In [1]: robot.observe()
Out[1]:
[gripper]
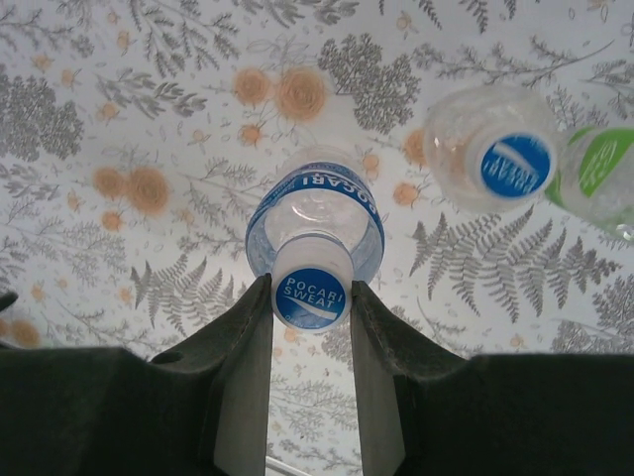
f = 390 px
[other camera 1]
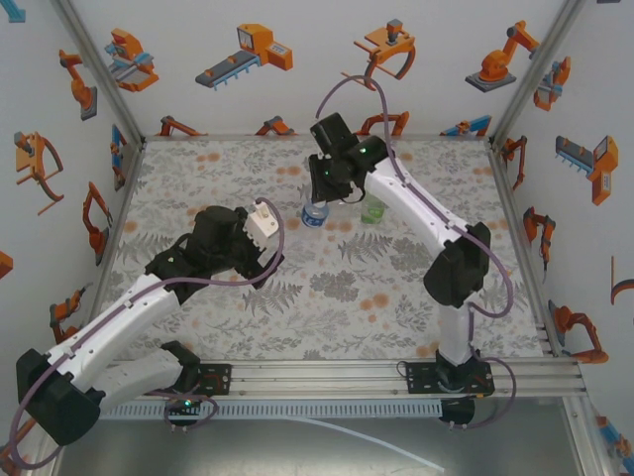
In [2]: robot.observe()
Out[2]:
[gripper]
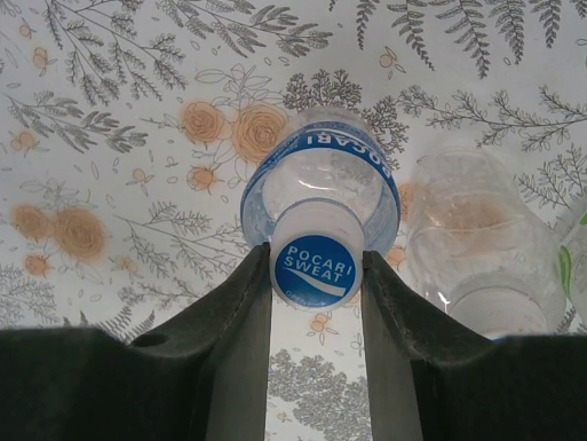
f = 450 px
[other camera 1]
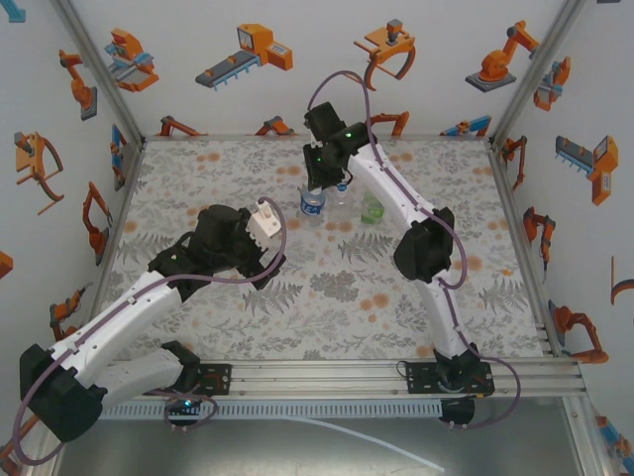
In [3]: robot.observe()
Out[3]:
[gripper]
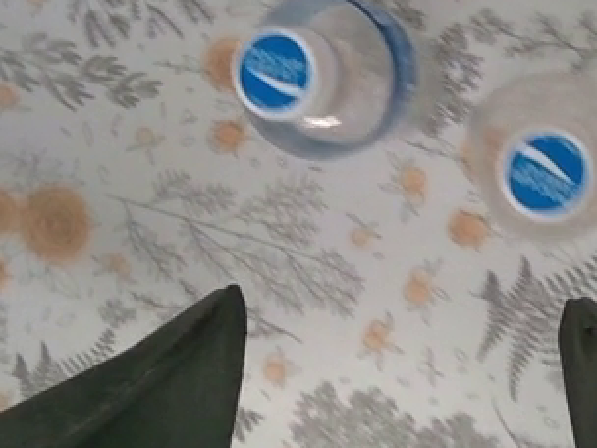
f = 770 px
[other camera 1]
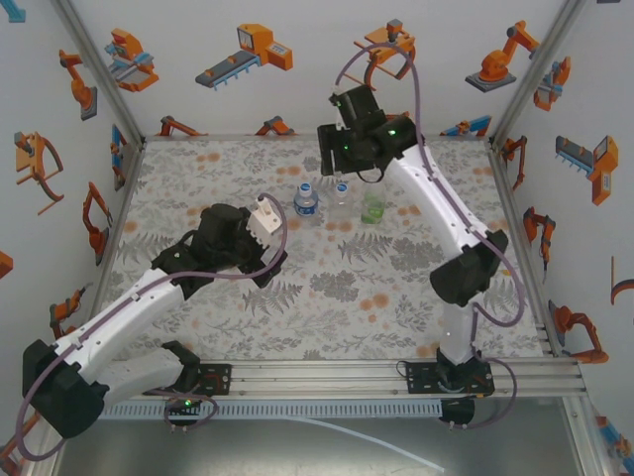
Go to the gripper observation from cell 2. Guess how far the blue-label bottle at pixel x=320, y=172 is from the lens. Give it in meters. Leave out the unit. 0.17
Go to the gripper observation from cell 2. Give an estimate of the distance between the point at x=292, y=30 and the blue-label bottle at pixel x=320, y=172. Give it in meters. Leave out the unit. 0.14
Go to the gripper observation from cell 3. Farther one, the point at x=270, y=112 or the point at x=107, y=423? point at x=270, y=112
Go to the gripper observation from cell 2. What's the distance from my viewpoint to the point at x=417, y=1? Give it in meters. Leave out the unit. 0.24
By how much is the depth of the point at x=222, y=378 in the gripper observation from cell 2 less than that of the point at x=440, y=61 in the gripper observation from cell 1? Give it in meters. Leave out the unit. 0.22
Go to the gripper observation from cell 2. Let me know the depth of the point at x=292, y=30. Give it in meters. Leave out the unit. 0.26
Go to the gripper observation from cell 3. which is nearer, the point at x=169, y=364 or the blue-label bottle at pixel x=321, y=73 point at x=169, y=364
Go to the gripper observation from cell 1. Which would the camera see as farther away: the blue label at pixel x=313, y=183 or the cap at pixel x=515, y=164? blue label
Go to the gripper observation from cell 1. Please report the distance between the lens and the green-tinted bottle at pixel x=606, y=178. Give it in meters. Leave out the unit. 0.20
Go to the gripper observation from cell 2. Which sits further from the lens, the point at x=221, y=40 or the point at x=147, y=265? point at x=147, y=265
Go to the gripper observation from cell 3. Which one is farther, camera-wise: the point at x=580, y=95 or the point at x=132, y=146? point at x=132, y=146
